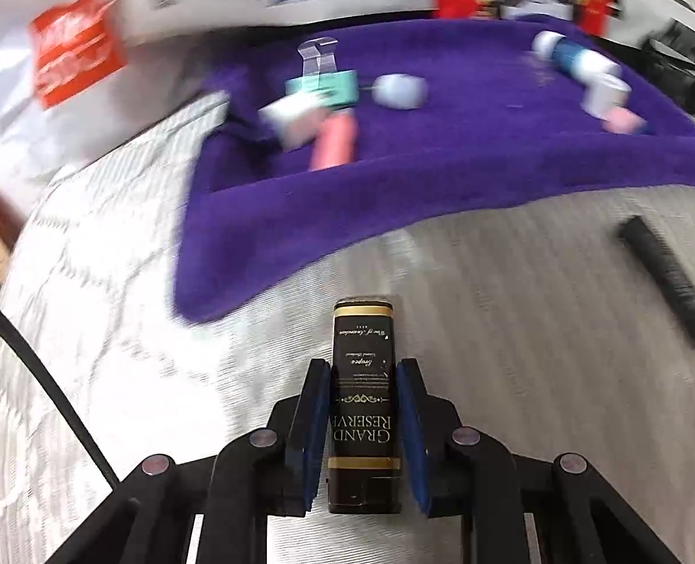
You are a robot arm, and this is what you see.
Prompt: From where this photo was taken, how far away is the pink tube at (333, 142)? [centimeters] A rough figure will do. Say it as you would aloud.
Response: Nineteen centimetres.

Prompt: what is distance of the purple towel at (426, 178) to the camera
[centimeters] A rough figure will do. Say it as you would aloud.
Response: Fifteen centimetres.

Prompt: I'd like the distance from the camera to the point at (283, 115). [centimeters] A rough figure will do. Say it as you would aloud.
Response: Nineteen centimetres.

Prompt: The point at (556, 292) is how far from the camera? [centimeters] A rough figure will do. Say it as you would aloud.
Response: Fourteen centimetres.

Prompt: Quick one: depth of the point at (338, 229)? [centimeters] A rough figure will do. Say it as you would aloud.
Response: Sixteen centimetres.

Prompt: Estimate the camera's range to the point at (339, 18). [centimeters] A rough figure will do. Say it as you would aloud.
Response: Twenty-four centimetres.

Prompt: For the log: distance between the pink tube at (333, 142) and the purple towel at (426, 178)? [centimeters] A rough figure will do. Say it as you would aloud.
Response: Seven centimetres.

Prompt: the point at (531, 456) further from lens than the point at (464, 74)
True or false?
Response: False.

